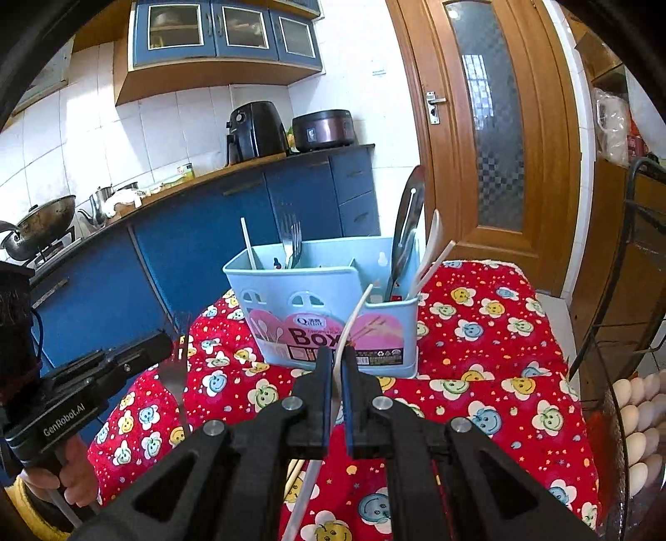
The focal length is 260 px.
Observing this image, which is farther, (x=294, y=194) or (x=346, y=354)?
(x=294, y=194)

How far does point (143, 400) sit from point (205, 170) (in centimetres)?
112.5

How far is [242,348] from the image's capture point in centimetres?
35.3

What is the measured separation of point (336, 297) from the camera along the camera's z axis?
0.706 ft

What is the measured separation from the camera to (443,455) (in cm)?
6.2

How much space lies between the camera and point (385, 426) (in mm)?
73

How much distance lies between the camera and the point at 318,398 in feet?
0.274

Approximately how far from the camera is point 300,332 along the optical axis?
24.6 cm

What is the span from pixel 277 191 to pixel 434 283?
664mm

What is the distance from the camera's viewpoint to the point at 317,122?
3.426ft

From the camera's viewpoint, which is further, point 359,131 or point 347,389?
point 359,131

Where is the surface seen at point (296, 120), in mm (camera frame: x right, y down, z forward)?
(-187, -859, 1081)

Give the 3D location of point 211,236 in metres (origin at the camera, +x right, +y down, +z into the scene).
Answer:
(-0.353, -0.151, 0.668)

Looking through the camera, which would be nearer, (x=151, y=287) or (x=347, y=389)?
(x=347, y=389)

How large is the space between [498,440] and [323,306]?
20.2cm

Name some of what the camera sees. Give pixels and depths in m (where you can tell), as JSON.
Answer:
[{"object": "blue kitchen counter", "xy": [208, 225], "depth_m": 0.653}, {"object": "metal fork", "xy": [177, 358]}, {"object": "cooker", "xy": [325, 129], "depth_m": 1.060}, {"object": "metal spoon", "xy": [406, 217], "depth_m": 0.221}, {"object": "air fryer", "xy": [254, 129], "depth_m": 0.858}]

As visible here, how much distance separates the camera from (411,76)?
2.984 ft

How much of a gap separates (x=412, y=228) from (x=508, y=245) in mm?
1252
